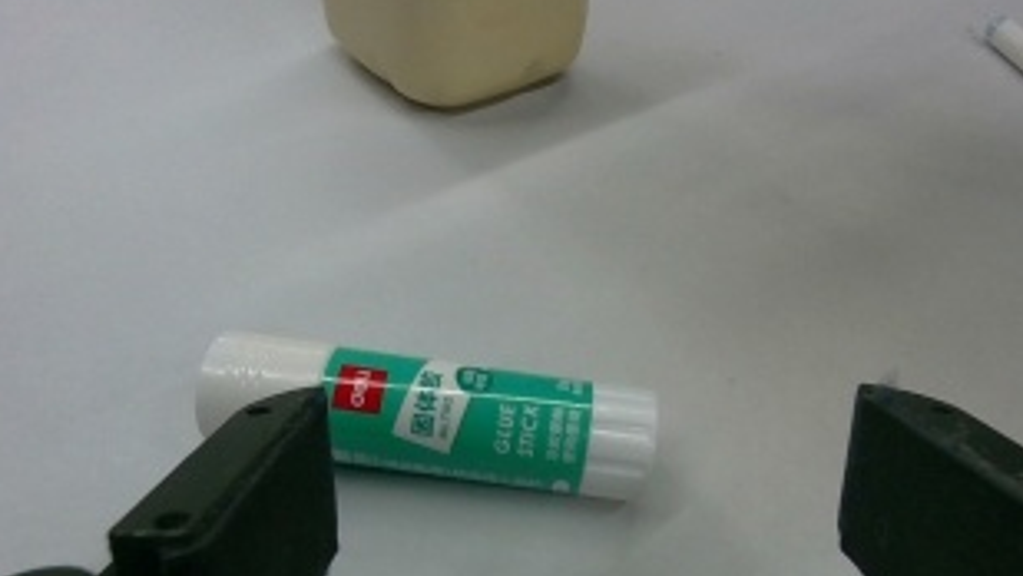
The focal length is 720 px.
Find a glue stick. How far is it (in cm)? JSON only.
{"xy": [432, 418], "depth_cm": 15.0}
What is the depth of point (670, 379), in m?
0.192
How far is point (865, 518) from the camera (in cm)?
9.4
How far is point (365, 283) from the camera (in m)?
0.206
